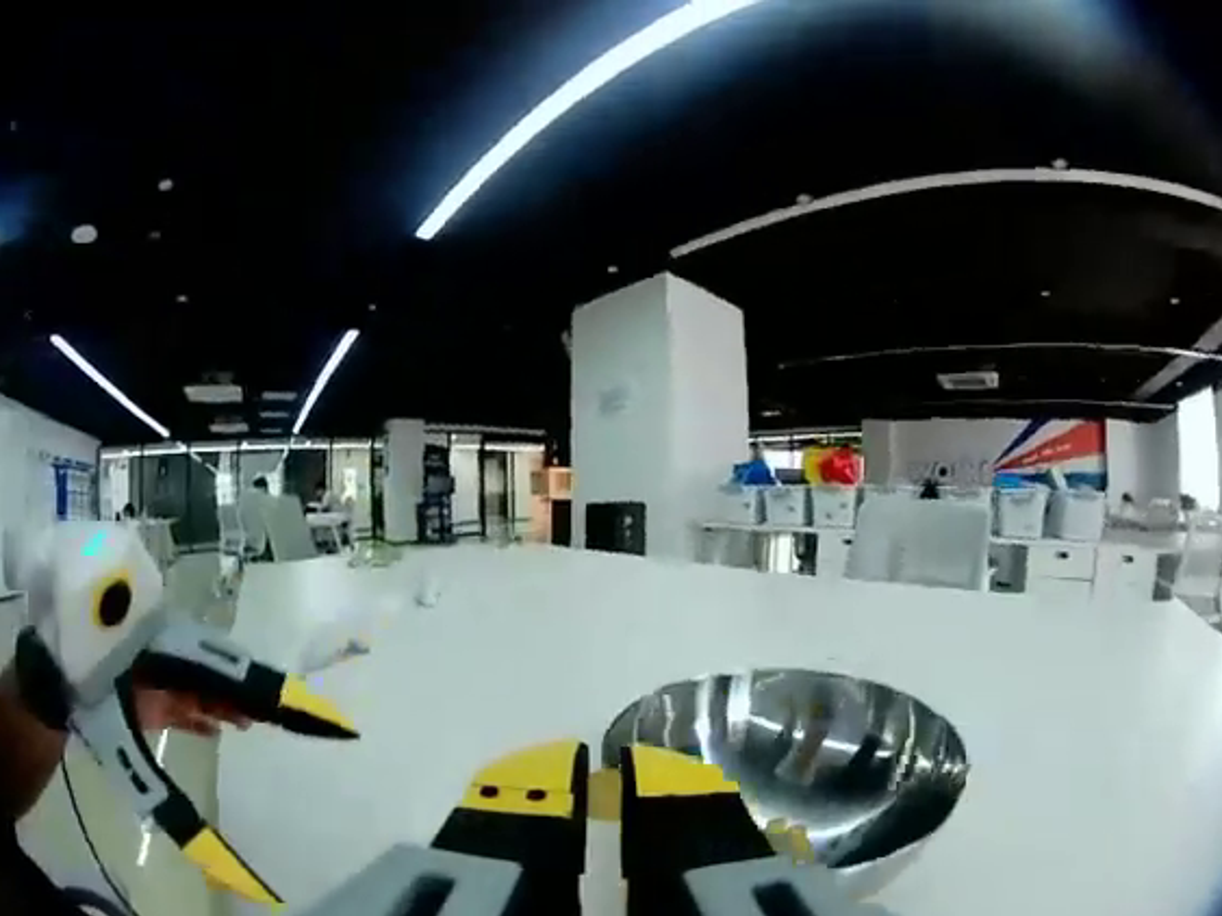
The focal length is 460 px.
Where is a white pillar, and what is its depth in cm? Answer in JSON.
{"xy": [658, 359], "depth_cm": 299.7}
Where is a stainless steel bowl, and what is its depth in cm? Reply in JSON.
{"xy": [847, 758], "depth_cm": 22.1}
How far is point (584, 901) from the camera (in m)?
0.191
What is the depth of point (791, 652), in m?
0.580
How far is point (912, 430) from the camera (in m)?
7.031
